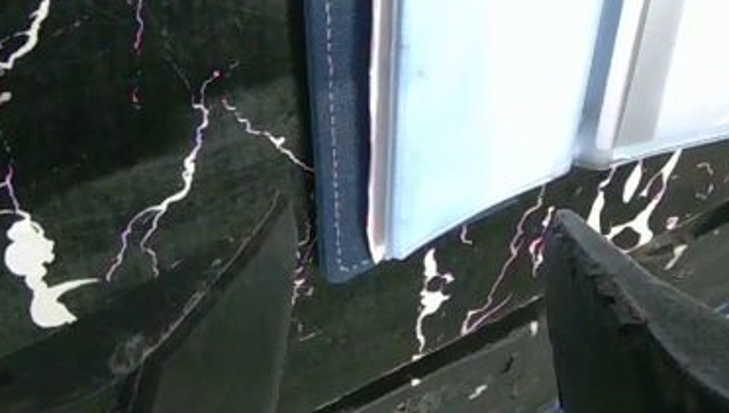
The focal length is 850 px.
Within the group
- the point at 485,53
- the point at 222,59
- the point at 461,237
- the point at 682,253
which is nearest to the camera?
the point at 222,59

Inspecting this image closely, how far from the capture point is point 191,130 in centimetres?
16.5

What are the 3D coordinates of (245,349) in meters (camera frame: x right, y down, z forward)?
(-0.015, 0.018, 0.114)

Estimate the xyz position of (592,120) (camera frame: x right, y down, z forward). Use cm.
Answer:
(6.0, -2.3, 21.8)

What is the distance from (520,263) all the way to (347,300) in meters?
0.063

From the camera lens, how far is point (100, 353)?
85mm

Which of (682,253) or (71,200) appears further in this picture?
(682,253)

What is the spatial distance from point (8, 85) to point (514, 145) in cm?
11.5

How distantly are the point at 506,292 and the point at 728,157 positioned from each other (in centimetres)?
10.3

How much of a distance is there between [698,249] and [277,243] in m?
0.250

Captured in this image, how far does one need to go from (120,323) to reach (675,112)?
6.95 inches

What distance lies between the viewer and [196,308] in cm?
9.8

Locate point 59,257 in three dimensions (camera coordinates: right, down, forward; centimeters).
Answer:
(-5.7, 0.9, 16.7)

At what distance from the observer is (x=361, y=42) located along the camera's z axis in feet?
0.545

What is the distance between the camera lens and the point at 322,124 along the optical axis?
0.174 meters

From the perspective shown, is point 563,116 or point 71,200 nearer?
point 71,200

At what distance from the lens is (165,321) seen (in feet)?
0.307

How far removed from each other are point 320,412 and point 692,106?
0.137 meters

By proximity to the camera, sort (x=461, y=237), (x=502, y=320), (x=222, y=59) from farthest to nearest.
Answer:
(x=502, y=320), (x=461, y=237), (x=222, y=59)

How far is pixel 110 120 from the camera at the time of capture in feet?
0.506

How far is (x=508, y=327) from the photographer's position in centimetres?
28.8

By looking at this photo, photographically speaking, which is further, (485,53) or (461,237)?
(461,237)

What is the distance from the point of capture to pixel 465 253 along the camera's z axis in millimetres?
241
